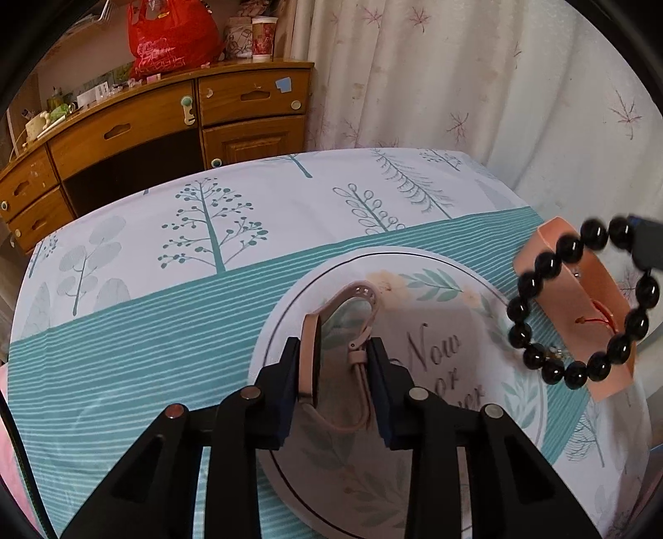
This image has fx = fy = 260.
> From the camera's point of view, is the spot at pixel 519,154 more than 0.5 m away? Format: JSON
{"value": false}
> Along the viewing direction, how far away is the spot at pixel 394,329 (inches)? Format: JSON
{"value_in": 5.7}
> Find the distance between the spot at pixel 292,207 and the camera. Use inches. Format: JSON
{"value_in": 7.8}
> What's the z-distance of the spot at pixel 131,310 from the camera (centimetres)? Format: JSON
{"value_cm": 12.6}
